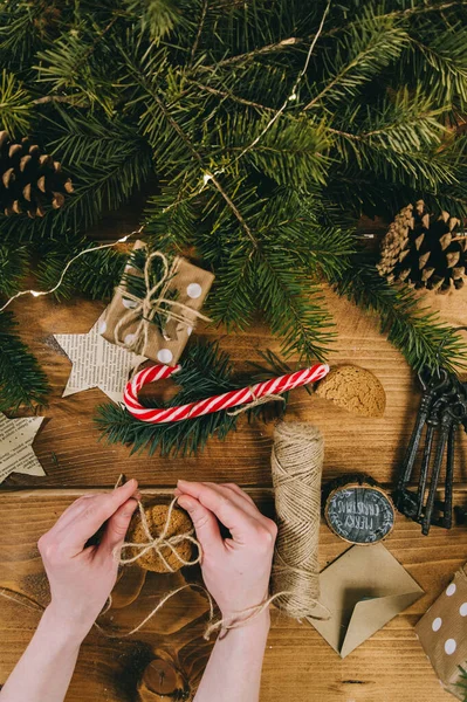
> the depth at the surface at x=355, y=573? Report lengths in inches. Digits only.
27.4
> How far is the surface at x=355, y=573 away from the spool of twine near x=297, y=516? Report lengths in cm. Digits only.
9.7
